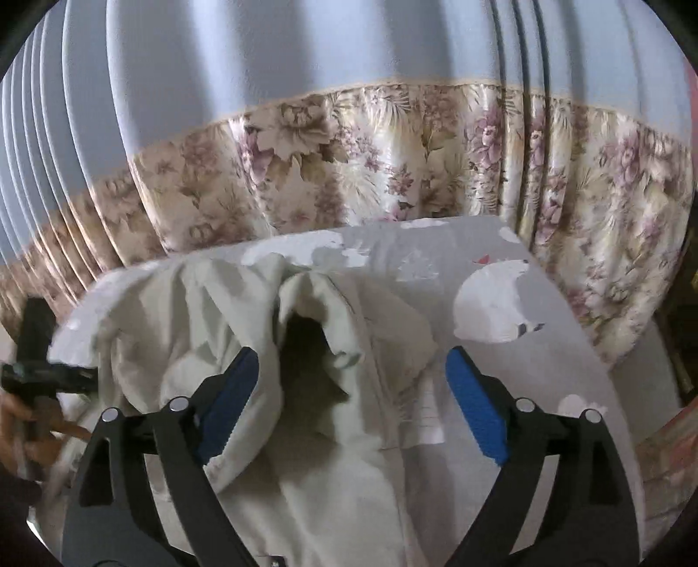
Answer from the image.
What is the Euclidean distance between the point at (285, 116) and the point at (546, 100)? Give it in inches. roughly 19.9 in
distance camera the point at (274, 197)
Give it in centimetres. roughly 50.3 cm
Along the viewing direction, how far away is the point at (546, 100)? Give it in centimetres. roughly 31.2 cm
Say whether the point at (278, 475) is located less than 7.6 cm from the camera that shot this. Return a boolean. false
